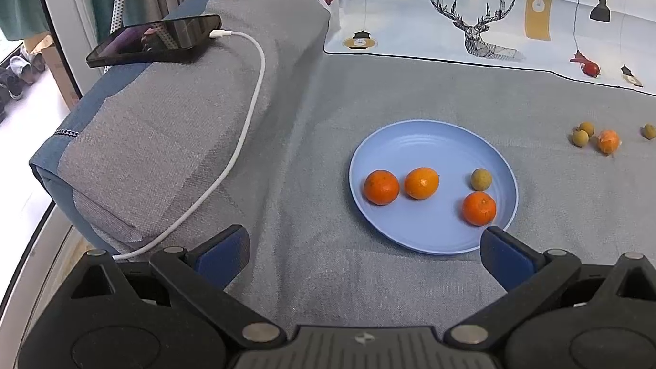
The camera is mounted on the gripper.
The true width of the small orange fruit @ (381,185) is 4 centimeters.
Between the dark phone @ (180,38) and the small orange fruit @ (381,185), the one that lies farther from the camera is the small orange fruit.
